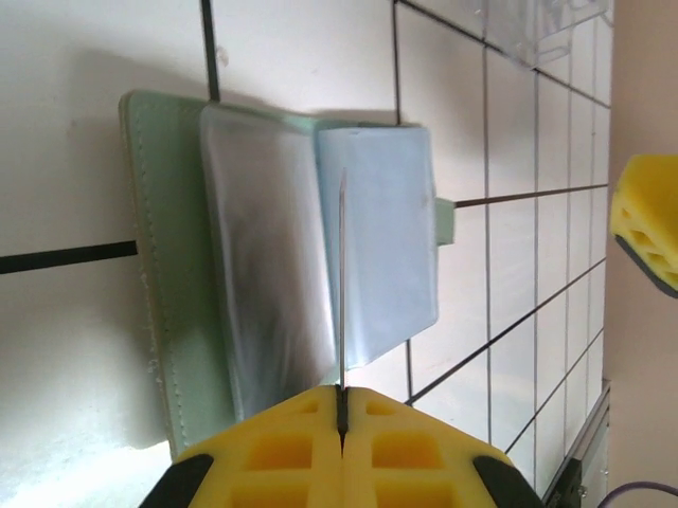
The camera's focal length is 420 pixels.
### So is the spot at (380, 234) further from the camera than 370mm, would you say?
no

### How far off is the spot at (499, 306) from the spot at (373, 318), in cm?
Approximately 16.4cm.

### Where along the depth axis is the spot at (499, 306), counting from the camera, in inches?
Roughly 11.9in.

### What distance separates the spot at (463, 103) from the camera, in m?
0.247m, roughly.

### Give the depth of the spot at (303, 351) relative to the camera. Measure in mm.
142mm, roughly.

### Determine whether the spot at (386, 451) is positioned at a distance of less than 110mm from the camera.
yes

